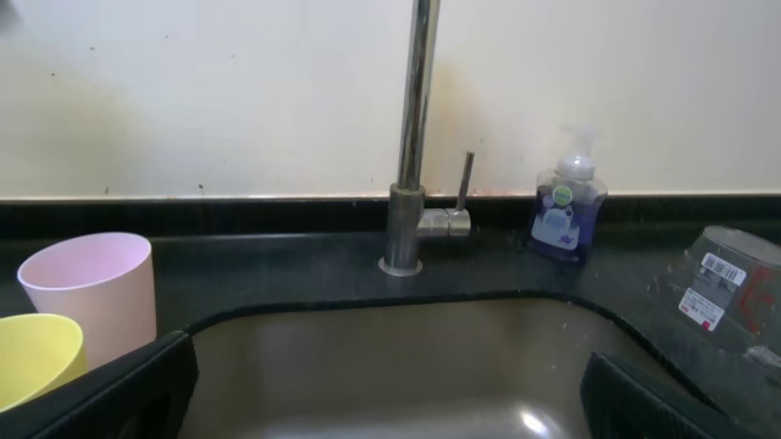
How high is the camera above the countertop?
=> About 9 inches
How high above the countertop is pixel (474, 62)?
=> About 8 inches
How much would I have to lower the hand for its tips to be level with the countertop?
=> About 7 inches
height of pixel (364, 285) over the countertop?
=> About 0 inches
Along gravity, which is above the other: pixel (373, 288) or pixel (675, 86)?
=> Pixel (675, 86)
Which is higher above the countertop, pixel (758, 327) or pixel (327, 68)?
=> Pixel (327, 68)
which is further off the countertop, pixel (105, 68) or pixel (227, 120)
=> Pixel (105, 68)
